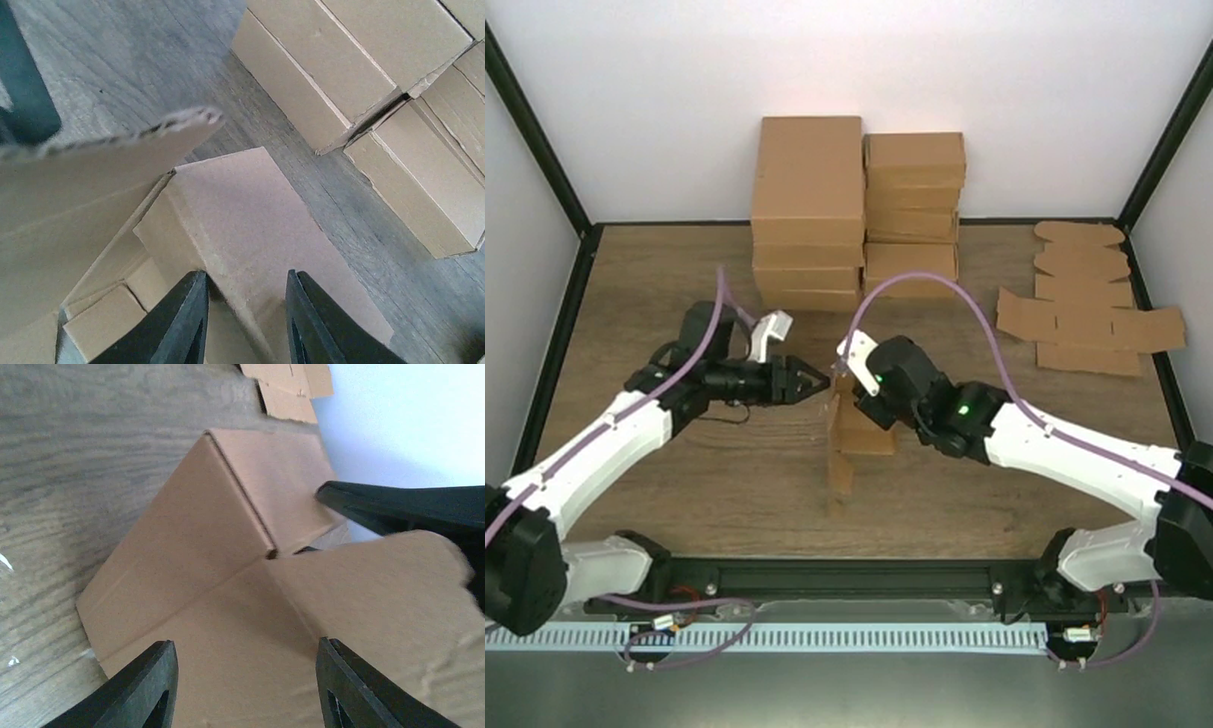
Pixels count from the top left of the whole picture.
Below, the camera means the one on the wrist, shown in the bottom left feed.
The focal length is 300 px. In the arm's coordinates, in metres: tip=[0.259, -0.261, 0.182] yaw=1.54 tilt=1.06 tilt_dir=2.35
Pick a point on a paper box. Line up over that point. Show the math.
Paper box: at (198, 554)
Spot straight below the gripper: (52, 640)
Offset right in the picture ≈ 0.000 m
Offset up in the picture ≈ 0.037 m
Picture right, in the arm's axes = (cos(yaw), sin(yaw)) = (cos(1.54), sin(1.54)) = (0.031, 1.000)
Picture up, in the arm's axes = (-sin(yaw), cos(yaw)) = (-1.000, 0.031)
Move = offset right × picture right + offset up × picture up = 0.000 × (0.031, 1.000) + 0.037 × (-1.000, 0.031) = (-0.037, 0.001) m
New position = tip + move = (0.259, -0.261) + (-0.037, 0.001) = (0.222, -0.260) m
Distance to move = √((-0.037)² + 0.001²) = 0.037 m
Already lined up (within 0.02 m)? 0.037 ≥ 0.02, so no
